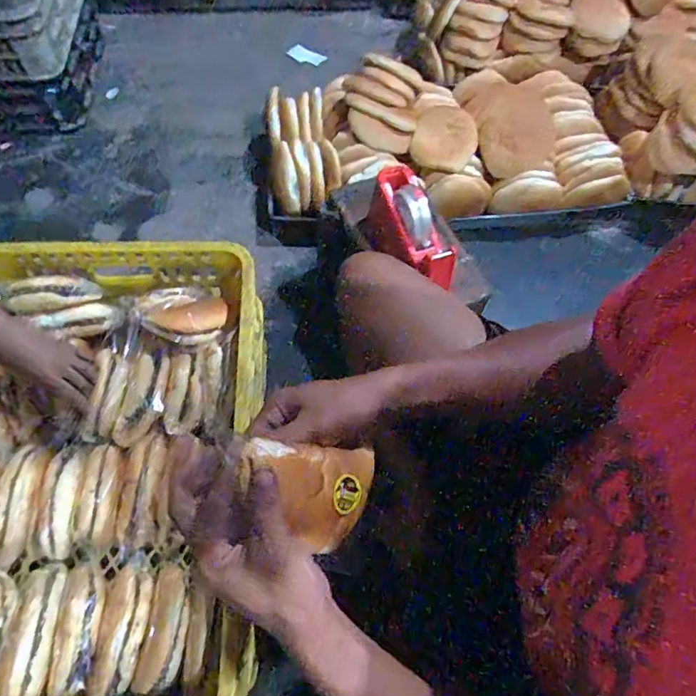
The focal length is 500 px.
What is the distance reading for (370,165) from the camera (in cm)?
107.8

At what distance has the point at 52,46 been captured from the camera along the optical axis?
45.32 inches

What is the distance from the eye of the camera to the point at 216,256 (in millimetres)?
772

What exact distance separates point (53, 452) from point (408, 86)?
39.66 inches

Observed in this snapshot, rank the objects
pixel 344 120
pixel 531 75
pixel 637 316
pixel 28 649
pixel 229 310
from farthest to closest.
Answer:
pixel 531 75 → pixel 344 120 → pixel 229 310 → pixel 28 649 → pixel 637 316

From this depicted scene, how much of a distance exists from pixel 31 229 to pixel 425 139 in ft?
3.16

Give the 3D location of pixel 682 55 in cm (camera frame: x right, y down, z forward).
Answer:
(87.6, -76.8, 132.0)

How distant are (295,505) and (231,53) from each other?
1.53 metres

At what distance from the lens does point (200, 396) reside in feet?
2.35

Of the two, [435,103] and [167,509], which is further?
[435,103]

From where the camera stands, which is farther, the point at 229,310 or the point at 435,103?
the point at 435,103

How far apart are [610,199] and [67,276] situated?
3.681 ft

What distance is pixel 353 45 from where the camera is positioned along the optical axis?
1.63 metres

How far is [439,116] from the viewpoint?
1.13 m

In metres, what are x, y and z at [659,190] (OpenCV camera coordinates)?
(0.711, -0.359, 1.149)

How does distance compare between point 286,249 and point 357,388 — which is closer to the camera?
point 357,388

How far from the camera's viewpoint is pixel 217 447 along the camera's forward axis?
0.71 metres

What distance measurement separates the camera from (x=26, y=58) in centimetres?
114.0

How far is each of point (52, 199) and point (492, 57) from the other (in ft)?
3.79

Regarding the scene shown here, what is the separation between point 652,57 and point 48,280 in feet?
4.96

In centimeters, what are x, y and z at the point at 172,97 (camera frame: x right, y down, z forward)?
(-49.6, -70.3, 142.5)

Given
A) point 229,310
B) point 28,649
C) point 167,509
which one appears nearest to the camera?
point 28,649

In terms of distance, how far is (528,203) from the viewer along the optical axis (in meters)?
1.15
